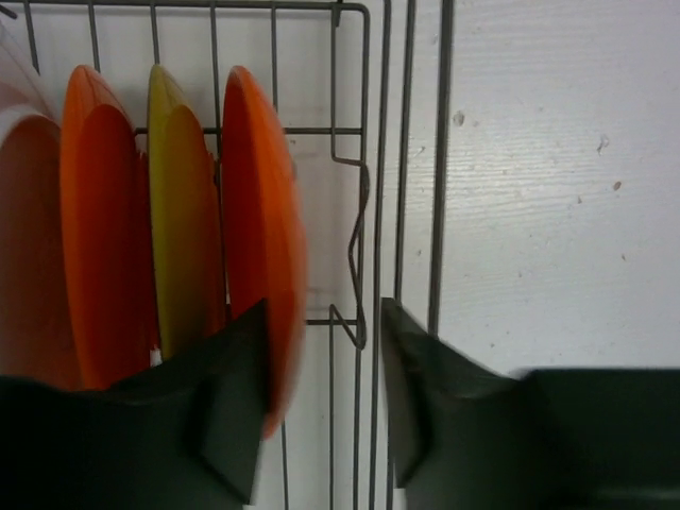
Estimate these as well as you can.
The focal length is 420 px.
Query: How far does the point at x=347, y=140 lie from the point of view of this shot (centimeters)?
Result: 23.8 cm
Query: How far is the point at x=347, y=140 from the point at x=303, y=75 (centimeters)?
Result: 4.3 cm
Query: From where this photo was taken, how far away is the point at x=394, y=103 (centimeters)?
Result: 23.4 cm
Query: Depth of the point at x=573, y=188 from the viewer (centimeters)?
Result: 24.8 cm
Query: From the camera, how far is the point at x=303, y=75 (centimeters)?
Result: 22.9 cm
